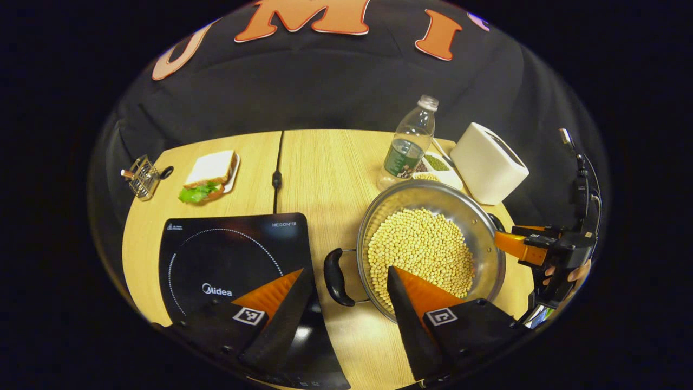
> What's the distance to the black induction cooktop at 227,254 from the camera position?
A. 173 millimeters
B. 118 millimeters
A.
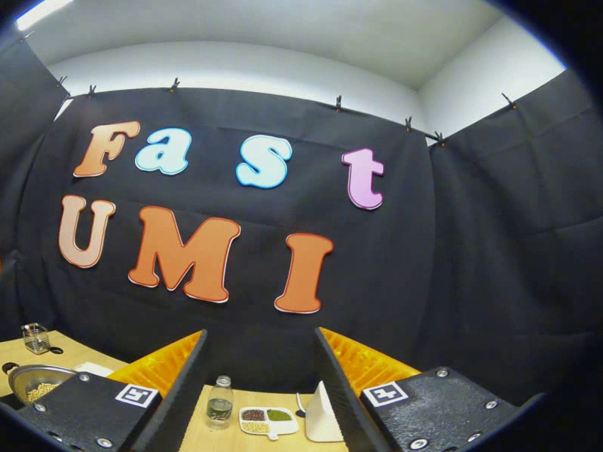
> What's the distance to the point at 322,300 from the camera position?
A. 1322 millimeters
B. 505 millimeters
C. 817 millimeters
C.
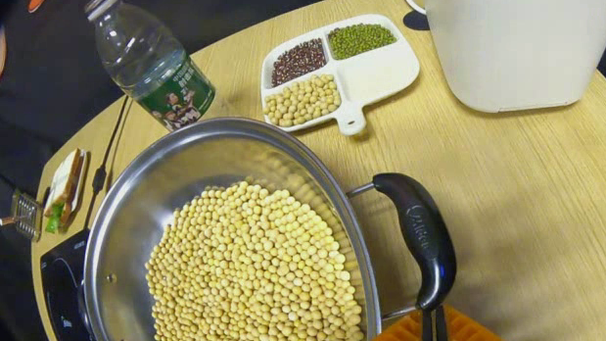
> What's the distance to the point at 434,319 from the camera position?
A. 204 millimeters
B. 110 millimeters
B.
